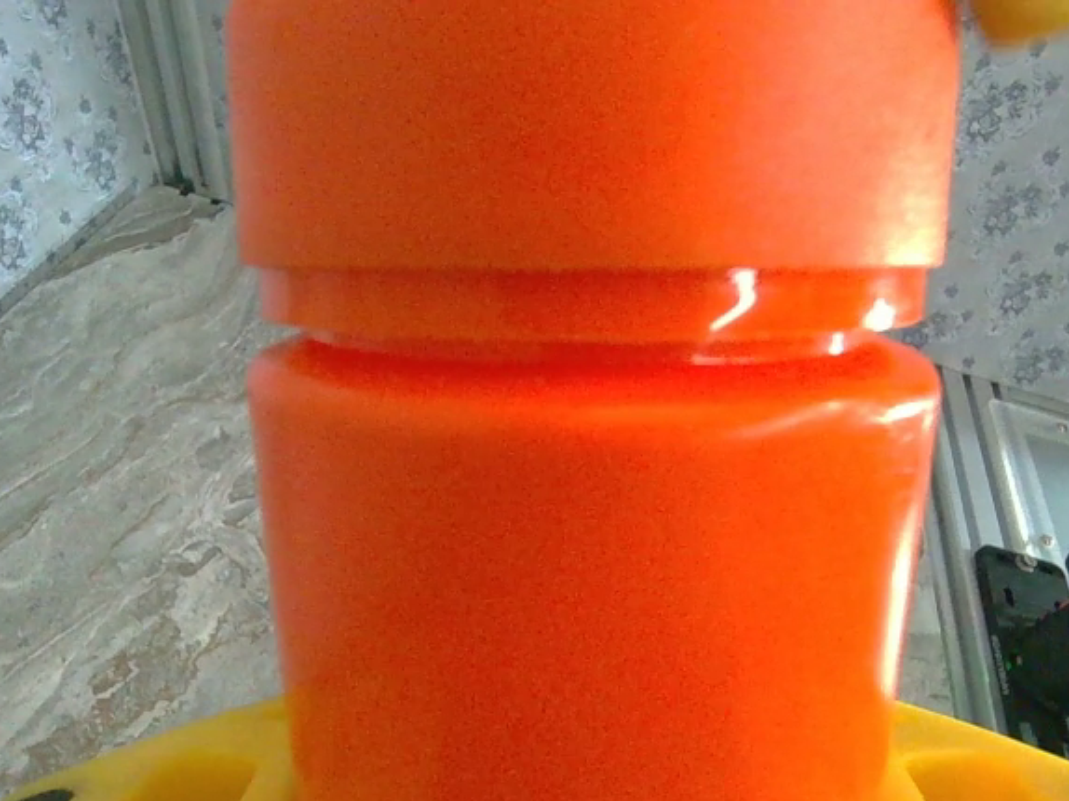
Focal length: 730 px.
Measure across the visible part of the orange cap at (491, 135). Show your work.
Physical size ≈ 5.0 cm
Endpoints: (235, 135), (950, 135)
Size in the image = 950 - 235 = 715 px
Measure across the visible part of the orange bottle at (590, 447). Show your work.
Physical size ≈ 5.0 cm
Endpoints: (257, 447), (930, 447)
Size in the image = 930 - 257 = 673 px
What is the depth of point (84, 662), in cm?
38.4
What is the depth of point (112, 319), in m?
0.534
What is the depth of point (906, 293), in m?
0.054
